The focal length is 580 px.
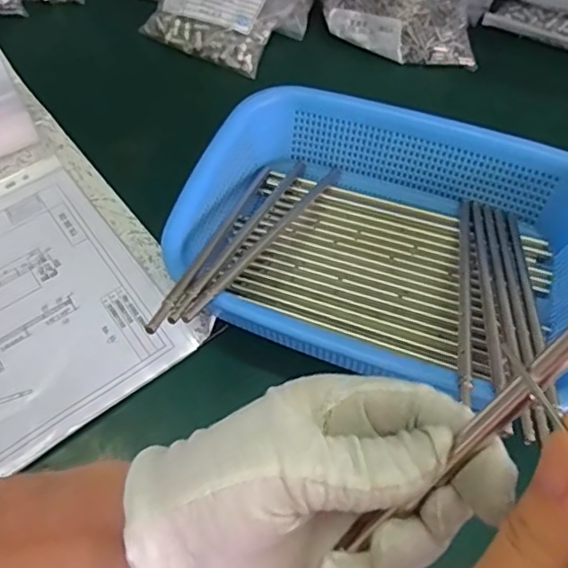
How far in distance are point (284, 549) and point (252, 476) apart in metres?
0.04

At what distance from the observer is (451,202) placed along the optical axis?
19.07 inches

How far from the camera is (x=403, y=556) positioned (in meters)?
0.18

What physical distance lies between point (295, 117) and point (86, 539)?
13.84 inches

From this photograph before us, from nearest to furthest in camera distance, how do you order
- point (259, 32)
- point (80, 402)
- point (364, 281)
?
point (80, 402) → point (364, 281) → point (259, 32)

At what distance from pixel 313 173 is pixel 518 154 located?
162 mm

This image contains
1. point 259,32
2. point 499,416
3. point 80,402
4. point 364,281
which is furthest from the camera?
point 259,32

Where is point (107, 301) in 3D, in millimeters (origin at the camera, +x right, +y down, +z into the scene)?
(-133, 13, 434)

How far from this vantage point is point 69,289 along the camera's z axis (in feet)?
1.44

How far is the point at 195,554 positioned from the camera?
0.611 ft

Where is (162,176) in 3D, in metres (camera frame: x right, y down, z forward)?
(-0.115, -0.103, 0.544)

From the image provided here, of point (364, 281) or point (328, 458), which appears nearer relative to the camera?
point (328, 458)

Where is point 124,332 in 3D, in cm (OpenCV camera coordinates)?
(-11.7, 3.5, 42.4)

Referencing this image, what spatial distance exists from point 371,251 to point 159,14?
33.6cm

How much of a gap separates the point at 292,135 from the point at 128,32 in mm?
247

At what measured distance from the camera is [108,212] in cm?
48.0

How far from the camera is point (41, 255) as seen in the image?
0.45 meters

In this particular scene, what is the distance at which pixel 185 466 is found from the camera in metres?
0.19

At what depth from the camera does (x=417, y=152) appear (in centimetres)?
47.0

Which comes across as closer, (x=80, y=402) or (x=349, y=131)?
(x=80, y=402)

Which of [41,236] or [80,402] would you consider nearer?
[80,402]

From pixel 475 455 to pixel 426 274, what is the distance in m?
0.28

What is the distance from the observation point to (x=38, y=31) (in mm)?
604
